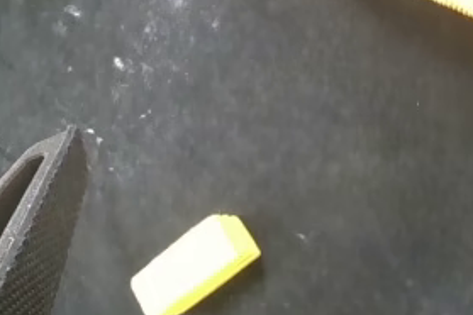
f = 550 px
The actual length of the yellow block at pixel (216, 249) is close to 2.8 inches.
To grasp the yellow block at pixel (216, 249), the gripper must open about 1.3 inches.
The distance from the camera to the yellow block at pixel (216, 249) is 11.5 inches.
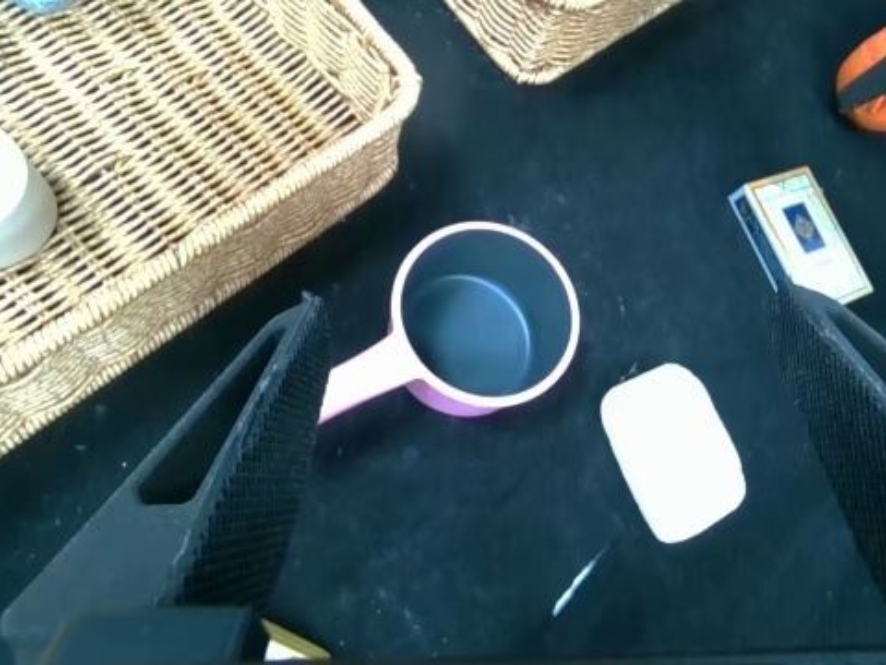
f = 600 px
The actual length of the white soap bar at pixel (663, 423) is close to 3.3 inches.
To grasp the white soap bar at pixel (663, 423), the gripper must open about 2.4 inches.
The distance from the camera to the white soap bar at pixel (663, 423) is 12.4 inches.
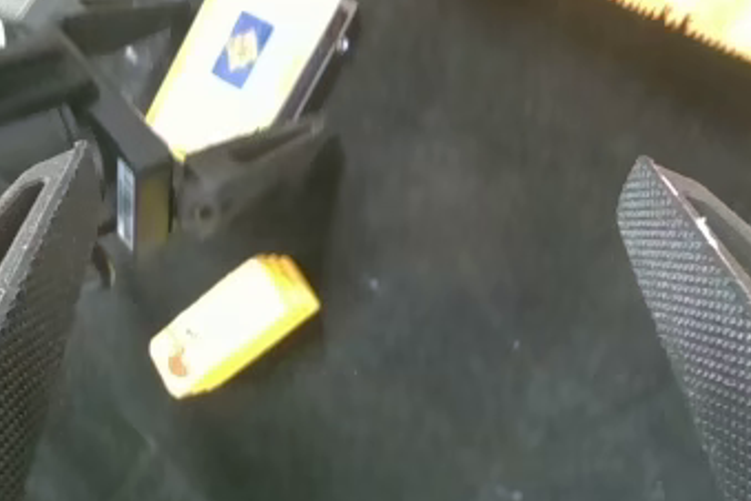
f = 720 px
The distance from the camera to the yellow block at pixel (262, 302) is 11.4 inches.
